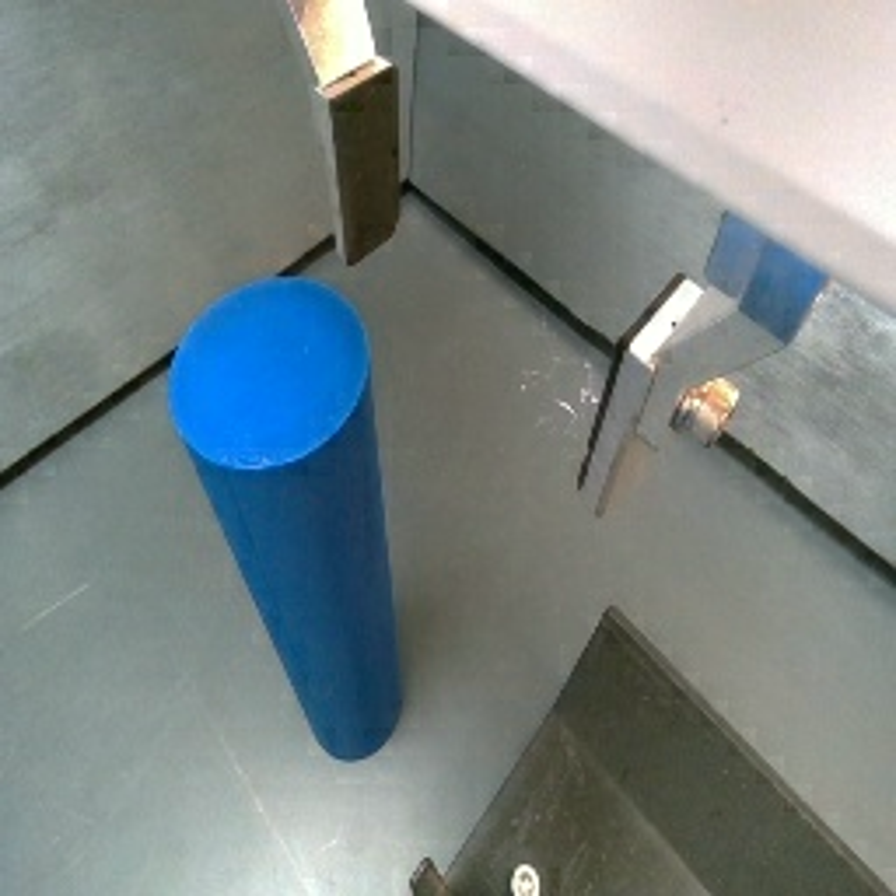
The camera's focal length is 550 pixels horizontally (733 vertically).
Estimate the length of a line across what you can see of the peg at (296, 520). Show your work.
Physical size ~ 3.9 cm
Edges: (223, 528), (383, 512)
Apparent size = sqrt((383 - 223)**2 + (528 - 512)**2) = 161 px
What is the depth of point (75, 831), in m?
0.21
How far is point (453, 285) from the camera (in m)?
0.35
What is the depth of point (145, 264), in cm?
30.5
